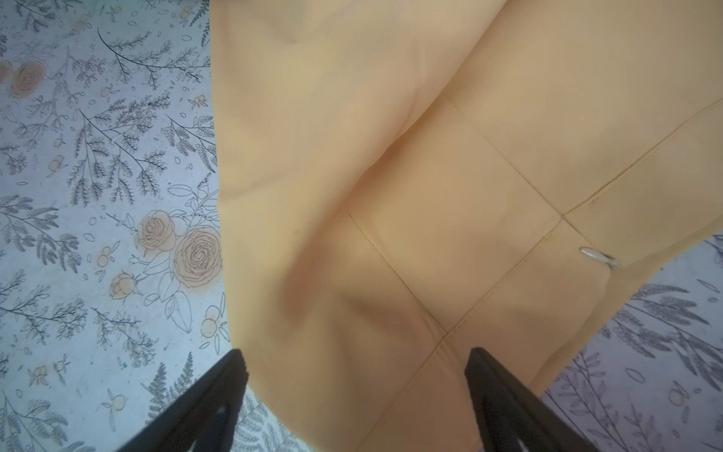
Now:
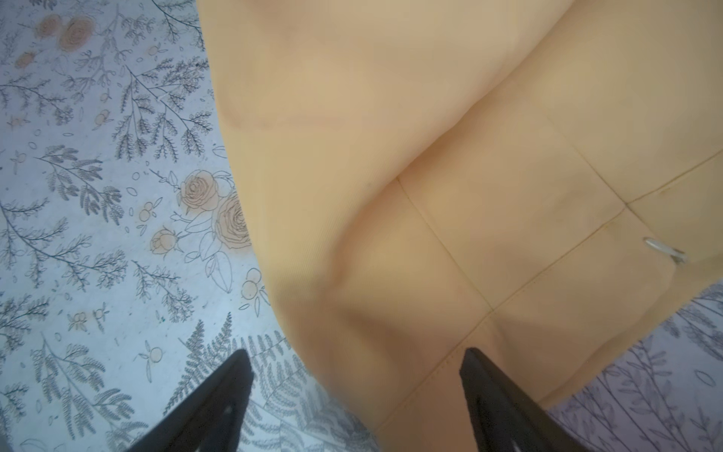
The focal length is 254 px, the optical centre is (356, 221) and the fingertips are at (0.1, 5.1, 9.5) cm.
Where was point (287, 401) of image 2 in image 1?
[250, 436]
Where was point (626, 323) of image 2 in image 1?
[569, 334]
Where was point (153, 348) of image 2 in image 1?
[115, 396]
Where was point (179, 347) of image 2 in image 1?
[142, 392]
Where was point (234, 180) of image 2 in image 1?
[190, 218]
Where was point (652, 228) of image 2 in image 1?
[587, 238]
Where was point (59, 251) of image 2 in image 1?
[17, 305]
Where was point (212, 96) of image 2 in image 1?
[165, 135]
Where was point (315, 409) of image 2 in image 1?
[277, 442]
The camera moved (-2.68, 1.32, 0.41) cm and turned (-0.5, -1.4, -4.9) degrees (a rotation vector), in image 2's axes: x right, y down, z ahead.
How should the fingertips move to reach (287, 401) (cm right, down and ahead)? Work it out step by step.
Same point in image 1: (250, 436)
Lens distortion: small
With the camera's turn undone = (250, 436) rotated by (0.5, 1.4, 4.9) degrees = (240, 421)
Disparity in x = 240 - 287 = -47 px
Pixels from centre = 240 - 356 = -116 px
Depth = (focal length * move right - pixels from centre * move ahead) / disparity = (254 * (-2.68) - (-116) * 0.41) / (-47) = (-680.72 - (-47.56)) / (-47) = -633.16 / (-47) = 13.5 cm
Right of the camera ~ -3.7 cm
Down from the camera ~ 8.9 cm
From the fingertips = (right, down, depth) - fingertips = (-3.7, 8.9, 13.5) - (0.1, 5.1, 9.5) = (-3.8, 3.8, 4.0) cm
Between the fingers? no
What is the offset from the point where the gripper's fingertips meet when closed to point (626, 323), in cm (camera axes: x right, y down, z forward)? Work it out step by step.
Same point in image 1: (569, 334)
Lens distortion: small
With the camera's turn undone = (569, 334) rotated by (0.5, 1.4, 4.9) degrees = (568, 352)
Disparity in x = 568 - 626 = -58 px
Pixels from centre = 568 - 356 = 212 px
Depth = (focal length * move right - pixels from centre * move ahead) / disparity = (254 * (-2.68) - 212 * 0.41) / (-58) = (-680.72 - 86.92) / (-58) = -767.64 / (-58) = 13.2 cm
Right of the camera ~ 14.1 cm
Down from the camera ~ 5.0 cm
From the fingertips = (right, down, depth) - fingertips = (14.1, 5.0, 13.2) - (0.1, 5.1, 9.5) = (14.0, -0.1, 3.7) cm
Between the fingers? no
